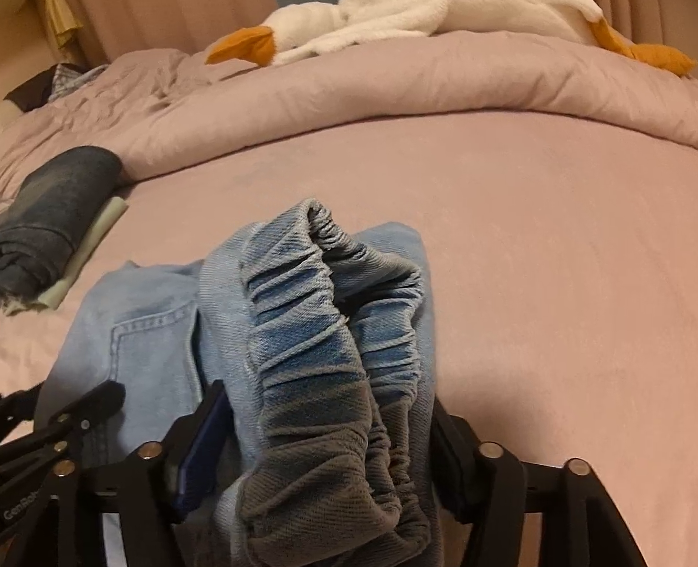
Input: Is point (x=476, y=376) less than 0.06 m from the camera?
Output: No
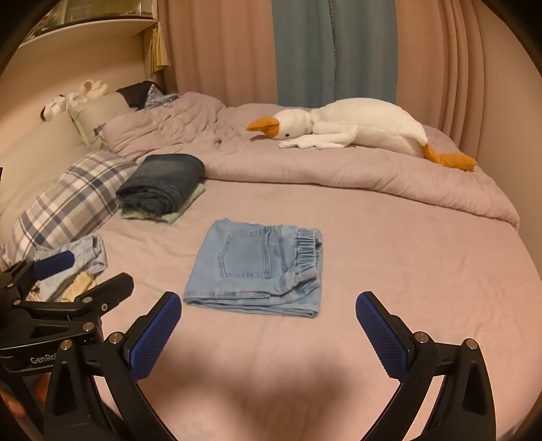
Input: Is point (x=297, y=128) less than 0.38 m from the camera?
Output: No
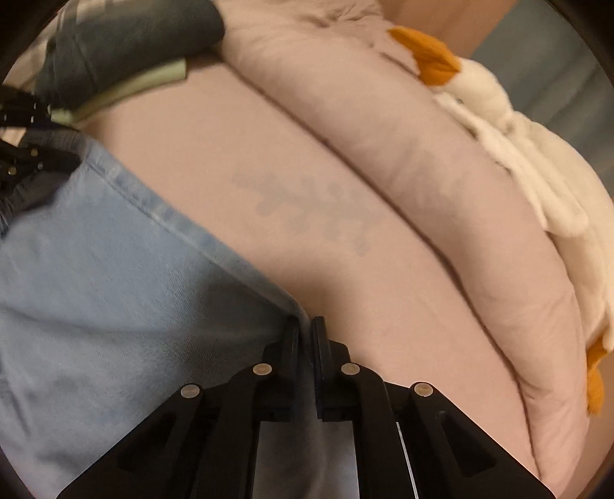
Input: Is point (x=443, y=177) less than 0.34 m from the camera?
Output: Yes
